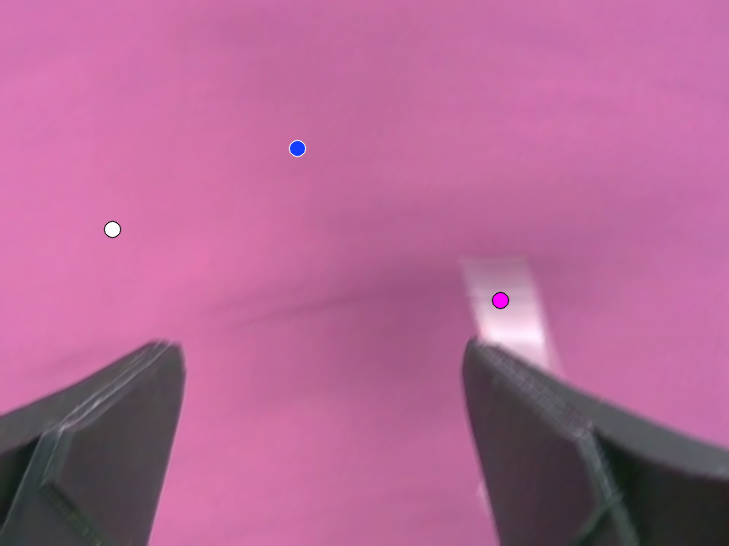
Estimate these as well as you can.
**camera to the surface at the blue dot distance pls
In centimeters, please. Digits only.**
31.0

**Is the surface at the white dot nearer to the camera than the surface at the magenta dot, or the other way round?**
surface at the white dot

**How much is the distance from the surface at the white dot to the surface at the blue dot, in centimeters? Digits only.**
10.8

